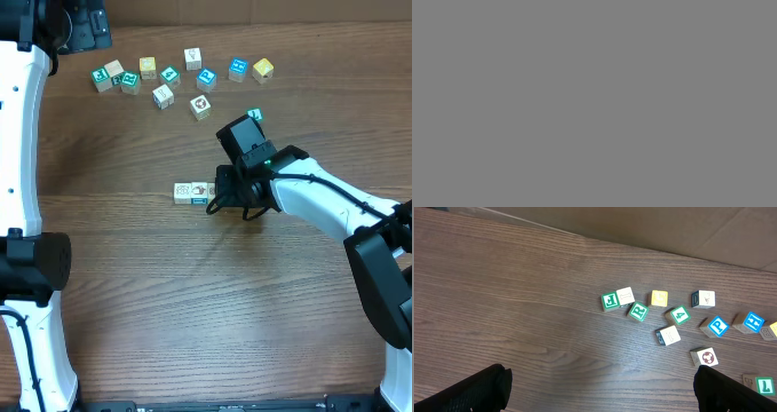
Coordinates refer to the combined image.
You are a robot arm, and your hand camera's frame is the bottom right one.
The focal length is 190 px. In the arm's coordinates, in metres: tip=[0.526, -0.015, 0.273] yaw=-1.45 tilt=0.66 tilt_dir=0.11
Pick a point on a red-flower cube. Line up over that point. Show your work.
Red-flower cube: pixel (707, 357)
Spot straight below the gripper: (593, 356)
Gap right in the picture ≈ 0.207 m
Gap up in the picture ≈ -0.001 m
Picture right, in the arm's axes = (cos(yaw), sin(yaw)) = (cos(-1.45), sin(-1.45)) = (0.121, -0.993)
Picture up, in the arm's axes = (-sin(yaw), cos(yaw)) = (0.993, 0.121)
Move = gap right · picture right + gap up · picture up = 0.207 · (0.121, -0.993) + (-0.001) · (0.993, 0.121) = (0.024, -0.206) m
Goal = tip + move = (0.526, -0.015) + (0.024, -0.206) = (0.550, -0.221) m
Length of the move = √(0.024² + (-0.206)²) = 0.207 m
Lined up before the move (within 0.02 m)? 0.207 ≥ 0.02, so no
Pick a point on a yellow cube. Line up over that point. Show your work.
Yellow cube: pixel (659, 298)
Spot straight below the gripper: (593, 356)
Gap right in the picture ≈ 0.125 m
Gap up in the picture ≈ 0.109 m
Picture right, in the arm's axes = (cos(yaw), sin(yaw)) = (cos(-1.45), sin(-1.45)) = (0.121, -0.993)
Picture up, in the arm's axes = (-sin(yaw), cos(yaw)) = (0.993, 0.121)
Move = gap right · picture right + gap up · picture up = 0.125 · (0.121, -0.993) + 0.109 · (0.993, 0.121) = (0.123, -0.111) m
Goal = tip + move = (0.526, -0.015) + (0.123, -0.111) = (0.649, -0.126) m
Length of the move = √(0.123² + (-0.111)²) = 0.166 m
Lined up before the move (within 0.02 m)? 0.166 ≥ 0.02, so no
